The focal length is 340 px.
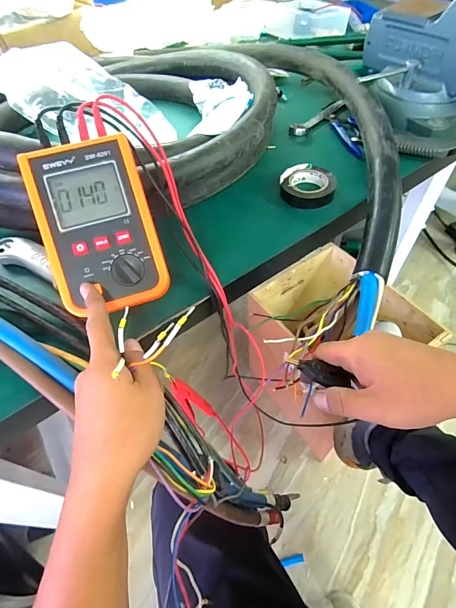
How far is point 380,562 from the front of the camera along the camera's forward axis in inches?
35.49

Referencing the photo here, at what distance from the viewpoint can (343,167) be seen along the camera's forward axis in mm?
501

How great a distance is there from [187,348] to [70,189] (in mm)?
988

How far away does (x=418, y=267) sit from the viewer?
1.506 m

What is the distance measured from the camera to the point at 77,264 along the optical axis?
31.1 cm

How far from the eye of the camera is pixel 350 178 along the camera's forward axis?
0.483m

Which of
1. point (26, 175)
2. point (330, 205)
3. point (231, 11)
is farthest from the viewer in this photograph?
point (231, 11)

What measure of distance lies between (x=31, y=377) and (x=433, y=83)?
0.680 metres

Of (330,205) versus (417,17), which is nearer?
(330,205)

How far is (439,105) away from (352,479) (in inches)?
37.58

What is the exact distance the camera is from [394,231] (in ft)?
1.339

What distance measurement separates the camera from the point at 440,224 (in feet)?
5.172

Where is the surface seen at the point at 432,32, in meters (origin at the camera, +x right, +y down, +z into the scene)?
(0.299, -0.397, 0.496)

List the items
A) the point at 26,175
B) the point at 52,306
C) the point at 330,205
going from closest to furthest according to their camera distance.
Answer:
the point at 26,175 → the point at 52,306 → the point at 330,205

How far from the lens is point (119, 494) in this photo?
0.235m

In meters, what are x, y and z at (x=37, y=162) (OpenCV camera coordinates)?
(-0.172, -0.128, 0.306)

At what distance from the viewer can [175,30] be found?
0.762 meters

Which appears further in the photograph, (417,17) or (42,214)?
(417,17)

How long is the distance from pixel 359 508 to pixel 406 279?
0.921m

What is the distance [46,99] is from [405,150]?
57.2 centimetres

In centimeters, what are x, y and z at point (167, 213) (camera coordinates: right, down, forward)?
(-6.5, -9.8, 36.8)

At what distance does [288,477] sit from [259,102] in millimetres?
987

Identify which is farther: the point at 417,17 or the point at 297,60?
the point at 297,60
